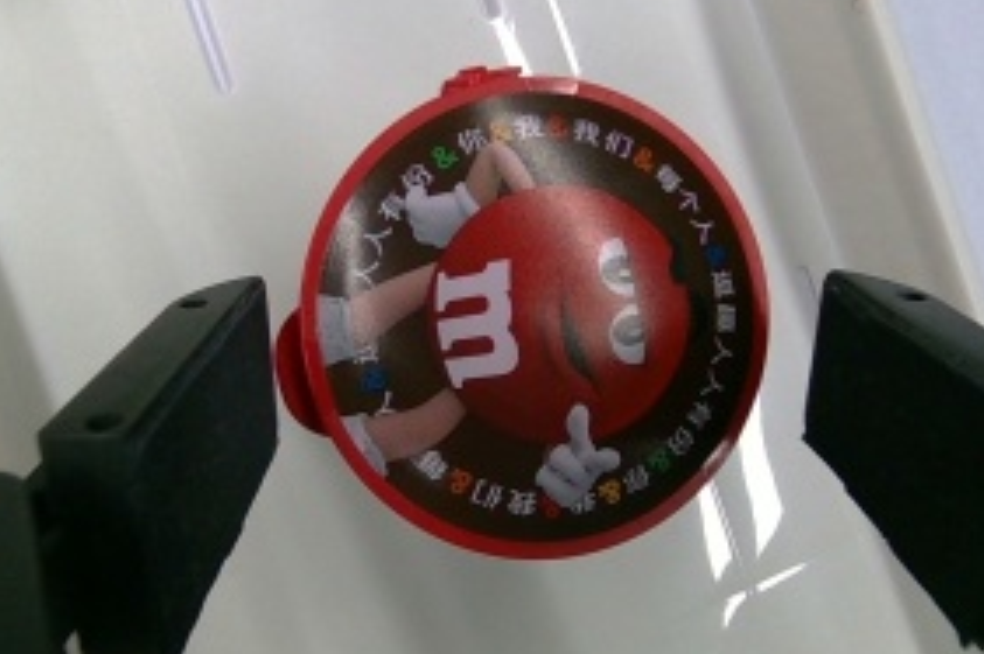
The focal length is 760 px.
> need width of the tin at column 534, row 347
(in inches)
It's about 2.3 inches across.
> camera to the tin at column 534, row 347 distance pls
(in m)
0.099 meters or so.
